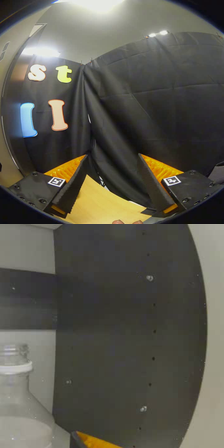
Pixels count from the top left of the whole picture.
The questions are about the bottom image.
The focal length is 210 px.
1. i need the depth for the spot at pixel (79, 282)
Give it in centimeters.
approx. 34.0 centimeters
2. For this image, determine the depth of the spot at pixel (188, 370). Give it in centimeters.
approx. 20.9 centimeters
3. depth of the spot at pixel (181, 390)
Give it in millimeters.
approx. 212 millimeters
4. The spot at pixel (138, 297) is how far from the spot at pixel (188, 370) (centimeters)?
approx. 11.3 centimeters
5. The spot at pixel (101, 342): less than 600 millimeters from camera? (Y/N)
Y
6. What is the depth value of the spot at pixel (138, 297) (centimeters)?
approx. 25.9 centimeters
